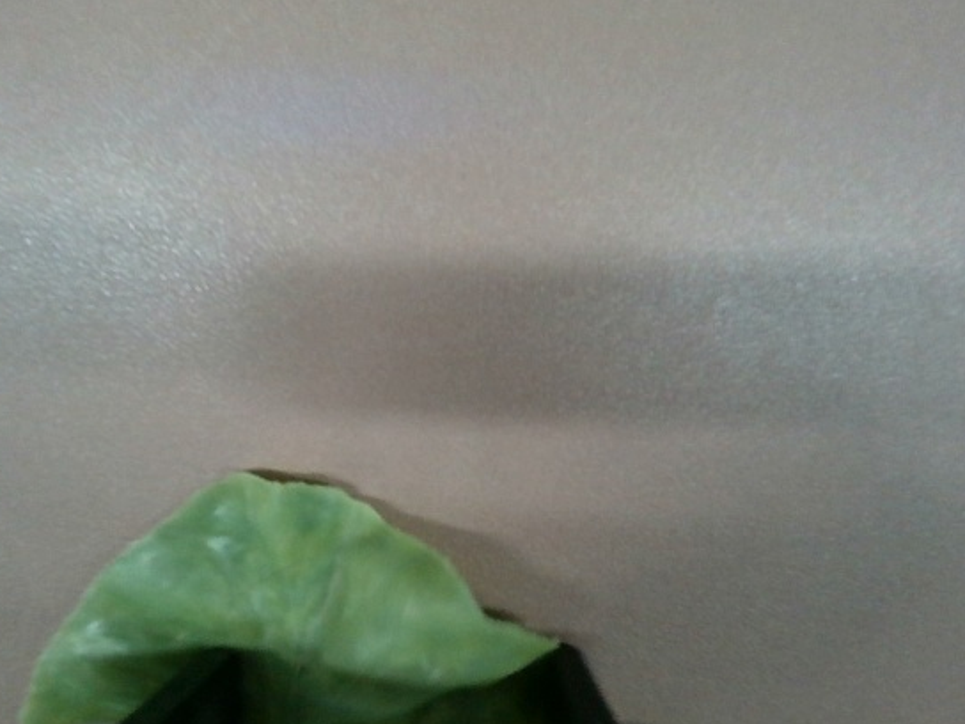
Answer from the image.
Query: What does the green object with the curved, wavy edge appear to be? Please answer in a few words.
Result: A lettuce leaf
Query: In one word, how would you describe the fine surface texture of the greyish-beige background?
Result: Grainy
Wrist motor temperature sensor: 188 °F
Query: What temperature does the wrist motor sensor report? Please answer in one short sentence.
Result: The wrist motor sensor reports a temperature of 188 °F.
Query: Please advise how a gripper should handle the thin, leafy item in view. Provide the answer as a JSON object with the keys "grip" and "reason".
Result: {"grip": "gentle", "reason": "The item looks thin and could tear or bruise under firm pressure."}
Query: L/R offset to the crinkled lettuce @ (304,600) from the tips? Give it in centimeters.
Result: Left by 1.3 centimeters
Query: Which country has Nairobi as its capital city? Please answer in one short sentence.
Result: Nairobi is the capital city of Kenya.
